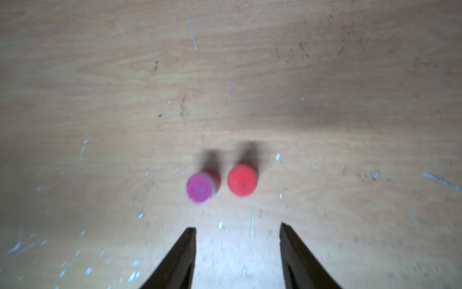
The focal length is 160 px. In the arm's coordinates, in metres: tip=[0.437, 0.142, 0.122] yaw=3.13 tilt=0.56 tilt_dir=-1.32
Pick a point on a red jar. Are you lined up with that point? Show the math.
Red jar: pixel (242, 180)
Going straight down, the gripper lands at: (249, 193)
Error right in the picture ≈ -0.005 m
Error up in the picture ≈ 0.019 m
Picture right, in the arm's axes = (cos(yaw), sin(yaw)) = (cos(3.13), sin(3.13)) = (-1.000, 0.012)
Picture up, in the arm's axes = (-sin(yaw), cos(yaw)) = (-0.012, -1.000)
Move = error right × picture right + error up × picture up = -0.005 × (-1.000, 0.012) + 0.019 × (-0.012, -1.000) = (0.005, -0.019) m
New position = tip + move = (0.437, 0.142) + (0.005, -0.019) = (0.442, 0.123) m
Distance to move = √(0.005² + (-0.019)²) = 0.01965 m
Lined up (within 0.02 m)? 0.01965 < 0.02, so yes
